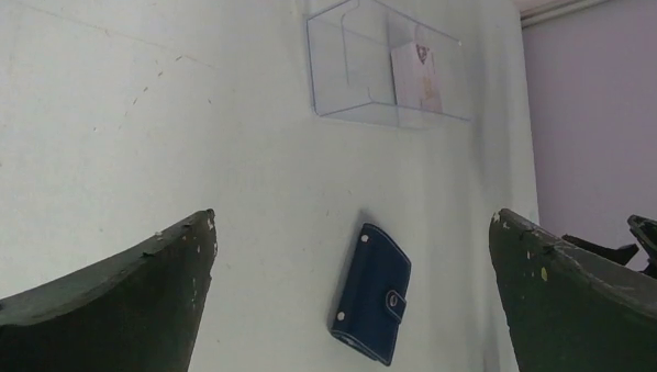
true distance the spot at pixel <263, 146> to the spot at pixel <284, 154>:
2.1 cm.
true distance the spot at pixel <633, 74> to the spot at pixel <477, 182>:
43.4 cm.
3D distance between the spot at pixel <119, 350> and the spot at pixel <431, 275>:
46.9 cm.
